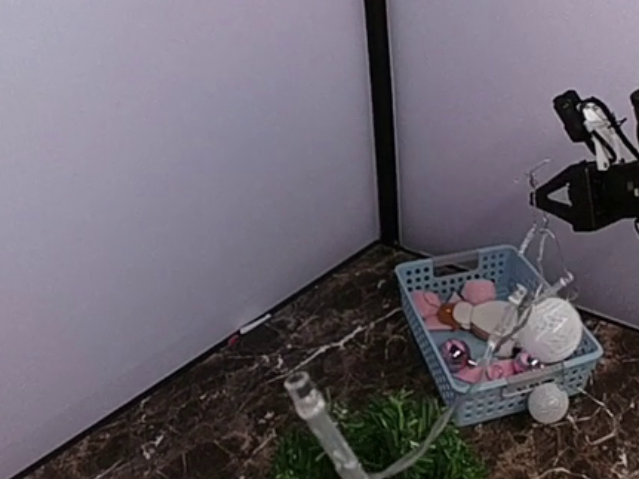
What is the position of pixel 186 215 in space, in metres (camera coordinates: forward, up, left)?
(0.738, 0.035, 0.198)

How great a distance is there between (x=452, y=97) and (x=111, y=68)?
0.574 m

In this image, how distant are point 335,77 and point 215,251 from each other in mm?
372

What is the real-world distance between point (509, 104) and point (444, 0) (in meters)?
0.212

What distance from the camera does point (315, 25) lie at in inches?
31.90

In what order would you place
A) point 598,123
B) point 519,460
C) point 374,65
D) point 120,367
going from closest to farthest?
point 598,123, point 519,460, point 120,367, point 374,65

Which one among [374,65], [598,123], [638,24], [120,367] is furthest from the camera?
[374,65]

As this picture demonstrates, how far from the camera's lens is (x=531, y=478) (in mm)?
509

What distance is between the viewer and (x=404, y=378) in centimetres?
69.3

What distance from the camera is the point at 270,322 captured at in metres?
0.849

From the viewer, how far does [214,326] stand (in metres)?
0.830

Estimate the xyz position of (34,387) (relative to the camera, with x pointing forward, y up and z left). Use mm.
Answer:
(614, -203, 400)

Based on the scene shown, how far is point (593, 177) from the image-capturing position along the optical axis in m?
0.445

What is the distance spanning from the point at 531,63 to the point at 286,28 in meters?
0.395

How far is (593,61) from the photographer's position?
0.650 meters

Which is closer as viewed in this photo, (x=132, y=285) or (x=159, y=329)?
(x=132, y=285)

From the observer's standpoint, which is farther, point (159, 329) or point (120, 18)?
point (159, 329)

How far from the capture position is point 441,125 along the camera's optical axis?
90.7cm

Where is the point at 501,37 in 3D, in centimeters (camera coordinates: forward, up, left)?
(74.4, 32.9, -29.1)

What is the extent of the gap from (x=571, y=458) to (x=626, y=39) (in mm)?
578

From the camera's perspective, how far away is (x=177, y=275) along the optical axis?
750 mm

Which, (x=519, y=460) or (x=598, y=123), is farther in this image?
(x=519, y=460)

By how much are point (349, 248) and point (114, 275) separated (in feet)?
1.634
